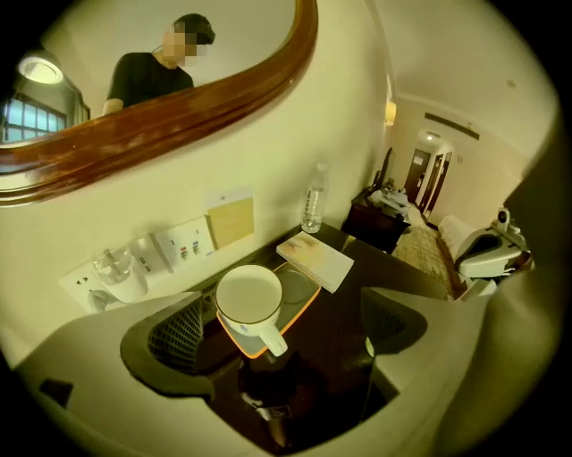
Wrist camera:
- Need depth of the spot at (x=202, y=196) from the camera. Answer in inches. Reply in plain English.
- The spot at (x=202, y=196) has a depth from the camera of 8.0 in.
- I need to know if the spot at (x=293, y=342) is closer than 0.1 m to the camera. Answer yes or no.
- No.
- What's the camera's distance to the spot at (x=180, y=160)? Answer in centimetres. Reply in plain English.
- The distance from the camera to the spot at (x=180, y=160) is 15.5 cm.
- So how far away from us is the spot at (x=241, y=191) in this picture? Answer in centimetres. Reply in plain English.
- From the viewpoint of this photo, the spot at (x=241, y=191) is 25.9 cm away.
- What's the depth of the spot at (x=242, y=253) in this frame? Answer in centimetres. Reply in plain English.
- The spot at (x=242, y=253) lies at roughly 33.2 cm from the camera.
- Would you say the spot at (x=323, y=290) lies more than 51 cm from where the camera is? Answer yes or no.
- No.
